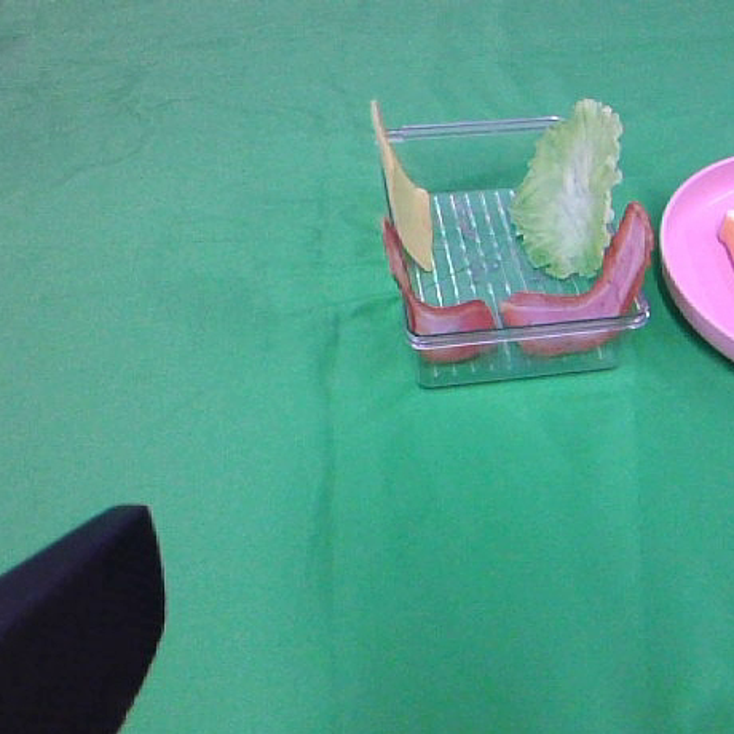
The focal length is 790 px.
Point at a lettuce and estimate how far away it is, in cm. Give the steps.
Location: (562, 214)
Edge pixels: (552, 272), (581, 101)
Apparent span = √((581 − 552)² + (272 − 101)²) = 173 px
Physical span ≈ 10.7 cm
Distance from the camera = focal length × physical span / apparent span = 790 × 10.7 / 173 = 48.9 cm
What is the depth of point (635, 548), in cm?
39.2
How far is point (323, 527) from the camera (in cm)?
39.2
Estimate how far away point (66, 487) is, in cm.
40.0
